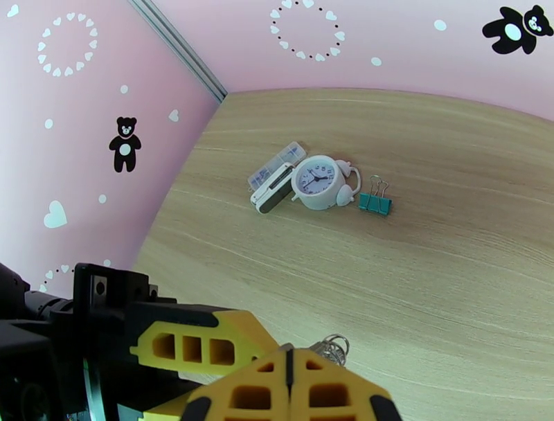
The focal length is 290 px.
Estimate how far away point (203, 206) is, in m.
0.633
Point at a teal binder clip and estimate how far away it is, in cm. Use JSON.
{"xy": [374, 202], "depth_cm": 44.7}
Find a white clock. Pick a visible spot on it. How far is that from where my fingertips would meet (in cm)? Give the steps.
Where the fingertips would meet: at (294, 362), depth ≈ 9.0 cm
White clock: at (318, 180), depth ≈ 49.1 cm
Forward = object depth - fingertip depth = 49.1 - 9.0 = 40.1 cm
Right of the fingertips ≈ 5.0 cm
Down from the fingertips ≈ -11.2 cm
Straight-line distance = √(forward² + right² + down²) = √(40.1² + 5.0² + (-11.2)²) = 41.9 cm
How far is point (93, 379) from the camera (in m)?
0.091
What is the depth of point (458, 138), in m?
0.438
